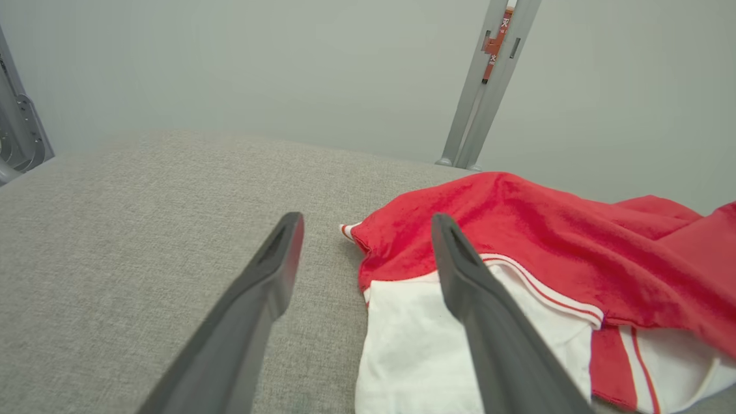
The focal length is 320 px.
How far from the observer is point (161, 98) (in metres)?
0.676

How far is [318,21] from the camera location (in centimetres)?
57.7

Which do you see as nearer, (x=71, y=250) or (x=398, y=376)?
(x=398, y=376)

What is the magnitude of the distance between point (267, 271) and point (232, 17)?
0.669m

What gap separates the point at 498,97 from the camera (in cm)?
63.2

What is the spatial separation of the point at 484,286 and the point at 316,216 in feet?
0.676

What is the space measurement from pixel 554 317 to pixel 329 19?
592mm

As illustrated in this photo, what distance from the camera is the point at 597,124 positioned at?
0.649m

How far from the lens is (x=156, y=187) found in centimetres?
27.5

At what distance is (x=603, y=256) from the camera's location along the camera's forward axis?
0.702 feet

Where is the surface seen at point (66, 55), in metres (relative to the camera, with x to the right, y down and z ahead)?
(-0.645, -0.325, 0.624)

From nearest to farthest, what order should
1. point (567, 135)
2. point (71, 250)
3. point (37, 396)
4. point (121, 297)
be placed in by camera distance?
point (37, 396) < point (121, 297) < point (71, 250) < point (567, 135)

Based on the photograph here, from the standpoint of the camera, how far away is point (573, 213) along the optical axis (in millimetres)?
235

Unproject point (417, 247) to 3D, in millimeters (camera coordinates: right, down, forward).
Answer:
(34, 28, 220)

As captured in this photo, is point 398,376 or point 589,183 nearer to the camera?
point 398,376

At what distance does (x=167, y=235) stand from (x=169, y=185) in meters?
0.070

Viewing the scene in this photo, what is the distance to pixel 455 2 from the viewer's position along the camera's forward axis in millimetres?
550

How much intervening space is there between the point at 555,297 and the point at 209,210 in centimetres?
25.9

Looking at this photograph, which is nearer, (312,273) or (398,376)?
(398,376)

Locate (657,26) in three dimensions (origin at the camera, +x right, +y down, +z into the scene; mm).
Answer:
(507, -316, 541)

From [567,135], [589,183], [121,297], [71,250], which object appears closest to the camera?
[121,297]

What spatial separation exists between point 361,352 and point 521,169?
0.658m

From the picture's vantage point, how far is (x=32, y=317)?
0.545 feet
